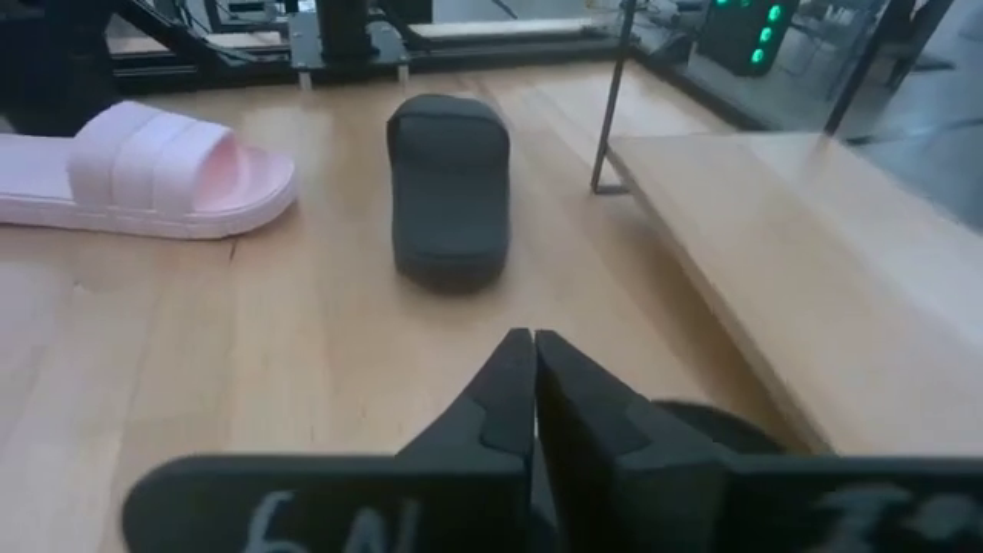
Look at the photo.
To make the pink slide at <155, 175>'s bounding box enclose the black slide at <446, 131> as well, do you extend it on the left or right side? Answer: right
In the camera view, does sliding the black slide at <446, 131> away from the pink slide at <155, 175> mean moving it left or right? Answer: right
